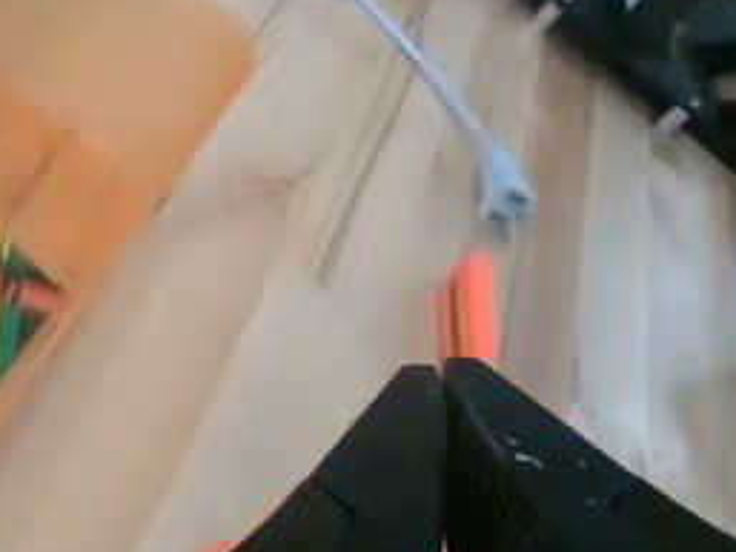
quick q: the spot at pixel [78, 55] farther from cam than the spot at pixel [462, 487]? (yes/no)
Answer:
Yes.
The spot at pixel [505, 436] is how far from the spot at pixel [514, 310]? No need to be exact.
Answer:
Measured point to point, the spot at pixel [514, 310] and the spot at pixel [505, 436] are 31 centimeters apart.
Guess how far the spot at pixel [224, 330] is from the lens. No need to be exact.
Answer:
From where the picture was taken, the spot at pixel [224, 330] is about 30 centimeters away.
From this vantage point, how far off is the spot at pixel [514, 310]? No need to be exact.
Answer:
The distance between the camera and the spot at pixel [514, 310] comes out to 39 centimeters.
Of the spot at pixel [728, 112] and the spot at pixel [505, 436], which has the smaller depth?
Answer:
Out of the spot at pixel [728, 112] and the spot at pixel [505, 436], closest to the camera is the spot at pixel [505, 436].
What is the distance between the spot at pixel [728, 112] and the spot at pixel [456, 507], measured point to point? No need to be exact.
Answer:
Between the spot at pixel [728, 112] and the spot at pixel [456, 507], the distance is 25 centimeters.
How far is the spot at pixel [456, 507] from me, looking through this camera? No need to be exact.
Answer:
Measured from the camera, the spot at pixel [456, 507] is 9 centimeters away.
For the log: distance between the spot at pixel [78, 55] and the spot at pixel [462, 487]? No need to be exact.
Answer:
Measured in 3D, the distance from the spot at pixel [78, 55] to the spot at pixel [462, 487] is 24 centimeters.
